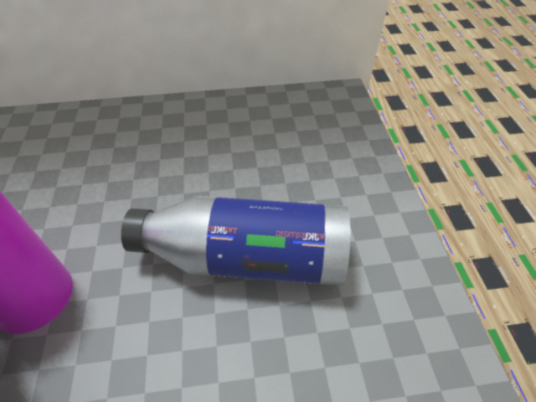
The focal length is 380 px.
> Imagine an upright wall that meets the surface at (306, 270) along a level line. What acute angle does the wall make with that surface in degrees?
18
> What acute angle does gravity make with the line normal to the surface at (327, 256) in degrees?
49
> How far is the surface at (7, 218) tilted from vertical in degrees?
0
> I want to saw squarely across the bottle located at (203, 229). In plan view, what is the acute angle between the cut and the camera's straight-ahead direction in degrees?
5
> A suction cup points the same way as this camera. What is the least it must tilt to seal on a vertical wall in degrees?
51
